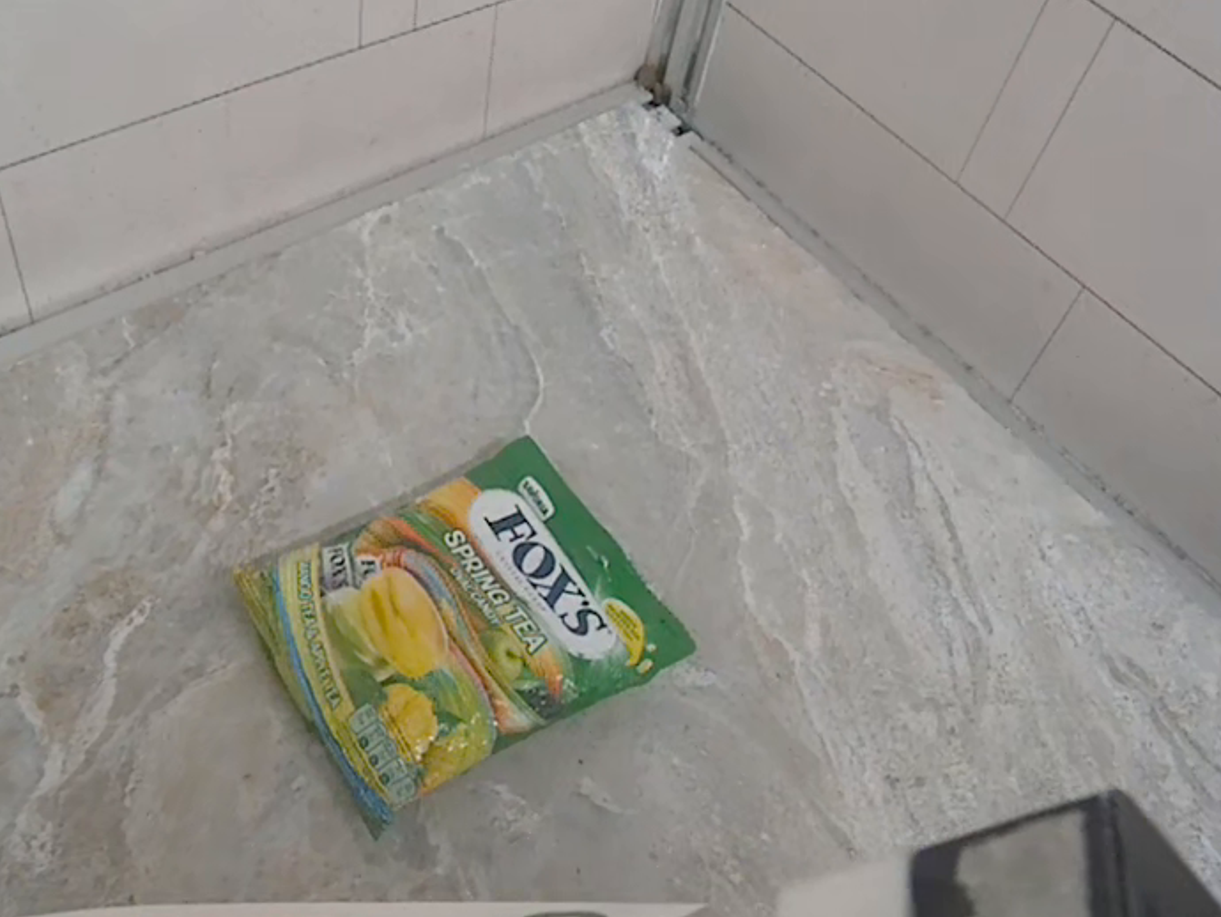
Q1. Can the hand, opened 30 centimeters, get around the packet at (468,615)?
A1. yes

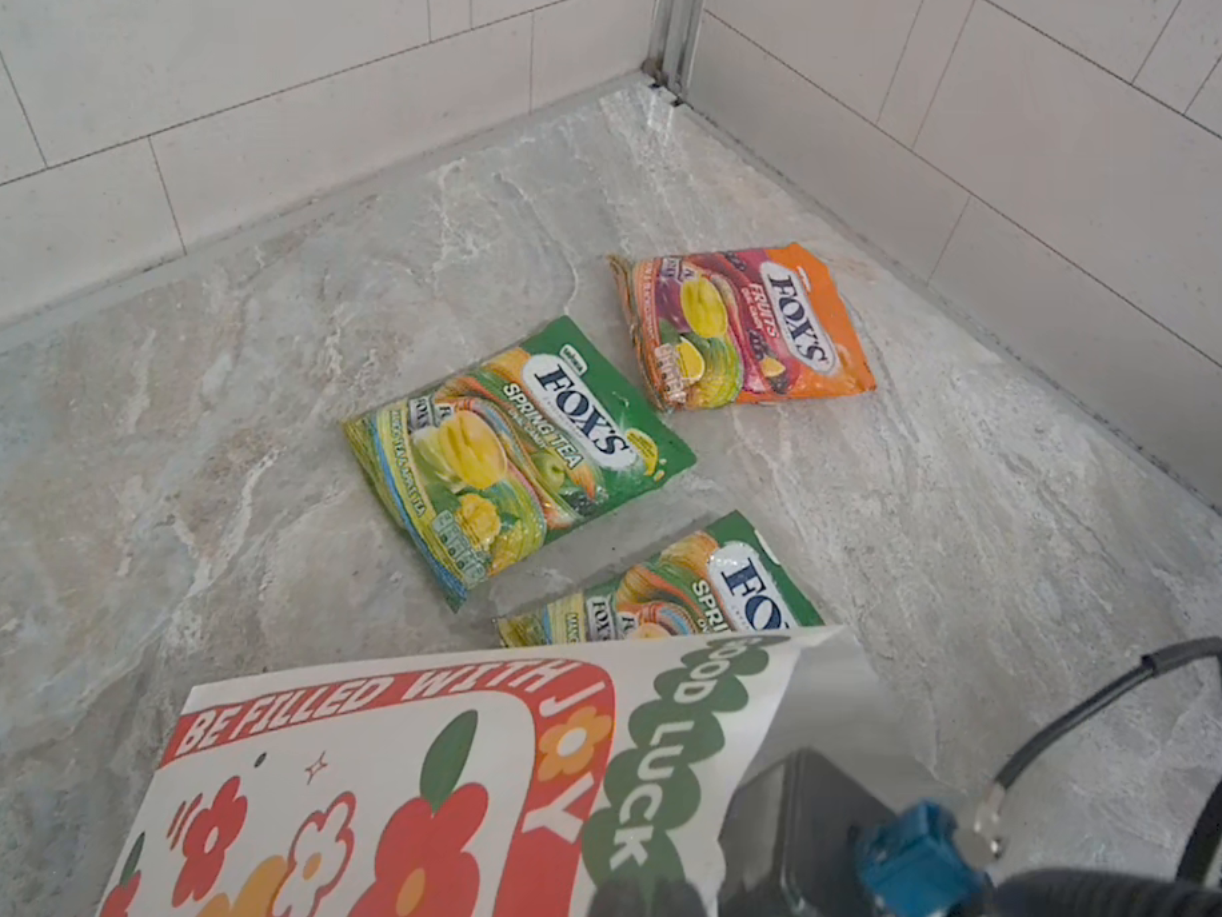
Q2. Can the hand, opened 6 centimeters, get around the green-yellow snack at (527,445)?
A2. no

